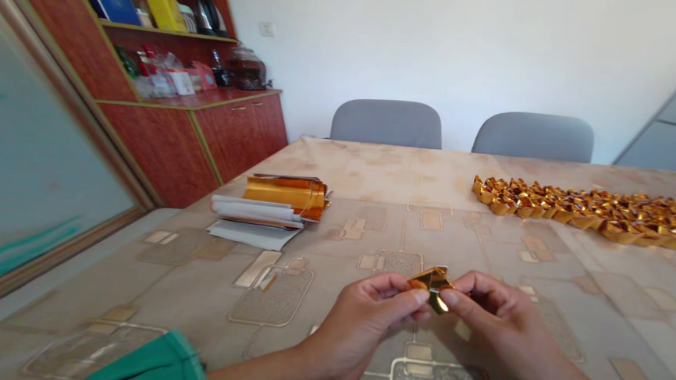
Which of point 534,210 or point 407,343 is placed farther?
point 534,210

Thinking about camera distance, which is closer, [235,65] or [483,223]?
[483,223]

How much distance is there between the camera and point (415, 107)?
784 millimetres

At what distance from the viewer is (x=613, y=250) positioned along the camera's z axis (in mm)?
334

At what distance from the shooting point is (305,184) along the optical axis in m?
0.478

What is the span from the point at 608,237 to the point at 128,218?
2.065 metres

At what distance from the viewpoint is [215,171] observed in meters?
1.437

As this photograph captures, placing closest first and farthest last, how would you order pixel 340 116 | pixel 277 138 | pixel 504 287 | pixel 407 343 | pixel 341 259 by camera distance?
1. pixel 504 287
2. pixel 407 343
3. pixel 341 259
4. pixel 340 116
5. pixel 277 138

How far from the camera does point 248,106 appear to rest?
1.472m

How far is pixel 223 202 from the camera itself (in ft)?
1.361

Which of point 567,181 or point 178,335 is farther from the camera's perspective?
point 567,181

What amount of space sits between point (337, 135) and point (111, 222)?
1476 millimetres

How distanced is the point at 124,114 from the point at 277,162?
105.1 centimetres

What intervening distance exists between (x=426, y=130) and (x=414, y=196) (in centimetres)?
45.8

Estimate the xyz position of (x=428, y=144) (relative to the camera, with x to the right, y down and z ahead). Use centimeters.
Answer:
(31.8, -21.5, 81.6)

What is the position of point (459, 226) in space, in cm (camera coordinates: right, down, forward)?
(21.4, 8.7, 40.5)

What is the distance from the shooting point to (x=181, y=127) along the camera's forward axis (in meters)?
1.235

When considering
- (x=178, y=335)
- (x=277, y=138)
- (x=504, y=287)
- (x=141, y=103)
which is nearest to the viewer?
(x=504, y=287)

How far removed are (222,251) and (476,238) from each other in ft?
1.247

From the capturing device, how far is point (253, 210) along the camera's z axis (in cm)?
39.8

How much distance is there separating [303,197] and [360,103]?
20.36 inches

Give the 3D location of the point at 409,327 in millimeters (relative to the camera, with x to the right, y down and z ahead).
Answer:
(77, 192, 263)

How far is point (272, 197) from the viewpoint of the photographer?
1.564 feet
